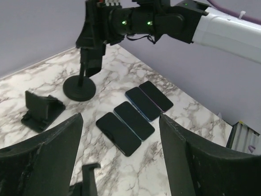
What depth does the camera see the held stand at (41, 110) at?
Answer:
444 mm
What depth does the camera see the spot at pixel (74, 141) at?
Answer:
131 mm
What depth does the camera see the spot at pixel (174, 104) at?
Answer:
703 mm
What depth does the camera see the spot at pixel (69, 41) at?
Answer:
712 mm
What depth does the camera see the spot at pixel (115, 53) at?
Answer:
800 mm
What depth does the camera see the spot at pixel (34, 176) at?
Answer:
75 mm
